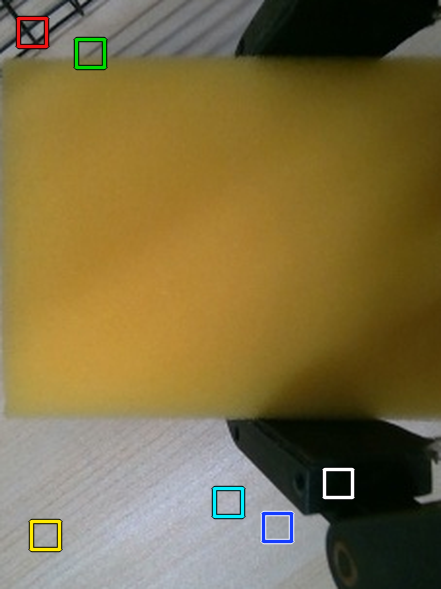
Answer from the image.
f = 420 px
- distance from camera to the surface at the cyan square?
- 111mm.
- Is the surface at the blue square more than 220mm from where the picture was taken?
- no
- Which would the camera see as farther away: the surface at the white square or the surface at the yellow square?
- The surface at the yellow square, by depth.
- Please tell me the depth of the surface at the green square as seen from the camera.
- 109mm, roughly.
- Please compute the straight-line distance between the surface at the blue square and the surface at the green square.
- Close to 133mm.
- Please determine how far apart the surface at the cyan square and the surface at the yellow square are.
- About 50mm apart.
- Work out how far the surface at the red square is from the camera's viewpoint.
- 109mm.
